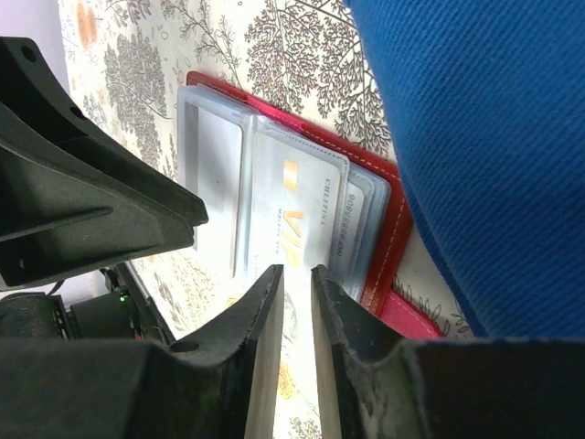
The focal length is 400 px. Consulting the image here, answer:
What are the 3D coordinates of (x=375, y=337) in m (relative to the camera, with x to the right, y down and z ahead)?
(0.017, 0.024, 0.079)

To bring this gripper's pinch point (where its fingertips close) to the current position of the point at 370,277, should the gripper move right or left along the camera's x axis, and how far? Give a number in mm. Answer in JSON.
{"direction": "right", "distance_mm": 26}

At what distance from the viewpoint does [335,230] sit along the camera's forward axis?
0.14 meters

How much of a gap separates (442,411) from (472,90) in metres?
0.06

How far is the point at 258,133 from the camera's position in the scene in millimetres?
170

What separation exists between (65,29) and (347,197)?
19.86 inches

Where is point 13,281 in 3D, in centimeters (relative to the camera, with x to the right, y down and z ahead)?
(-11.8, 2.6, 16.7)

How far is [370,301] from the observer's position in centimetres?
14.2

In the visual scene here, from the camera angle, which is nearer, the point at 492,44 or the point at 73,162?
the point at 492,44

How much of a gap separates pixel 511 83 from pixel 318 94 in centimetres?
9.1

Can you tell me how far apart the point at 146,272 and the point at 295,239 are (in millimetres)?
288

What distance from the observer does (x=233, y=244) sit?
0.693 ft

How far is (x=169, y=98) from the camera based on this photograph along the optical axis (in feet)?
0.87

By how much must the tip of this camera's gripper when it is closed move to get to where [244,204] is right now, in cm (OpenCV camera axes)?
(-2.5, -2.7, 4.0)

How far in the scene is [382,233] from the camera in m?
0.13

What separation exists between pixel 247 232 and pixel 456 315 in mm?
108

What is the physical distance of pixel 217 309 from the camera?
276 mm

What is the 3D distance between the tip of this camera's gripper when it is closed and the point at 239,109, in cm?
8.0

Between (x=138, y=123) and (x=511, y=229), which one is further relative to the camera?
(x=138, y=123)

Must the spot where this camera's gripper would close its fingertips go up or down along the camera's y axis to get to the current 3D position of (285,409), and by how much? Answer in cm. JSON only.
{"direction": "down", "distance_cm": 8.8}

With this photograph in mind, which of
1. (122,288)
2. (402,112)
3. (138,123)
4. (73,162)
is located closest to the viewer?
(402,112)

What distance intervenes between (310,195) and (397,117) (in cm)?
6.5

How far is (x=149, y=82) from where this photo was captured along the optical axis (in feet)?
0.95

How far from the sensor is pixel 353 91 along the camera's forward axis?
135 mm

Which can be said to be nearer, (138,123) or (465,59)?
(465,59)

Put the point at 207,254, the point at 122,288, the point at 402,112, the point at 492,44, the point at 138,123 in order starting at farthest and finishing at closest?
the point at 122,288 > the point at 138,123 > the point at 207,254 > the point at 402,112 > the point at 492,44

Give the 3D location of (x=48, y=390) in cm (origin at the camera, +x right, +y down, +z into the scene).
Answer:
(-1.9, 1.3, 3.1)
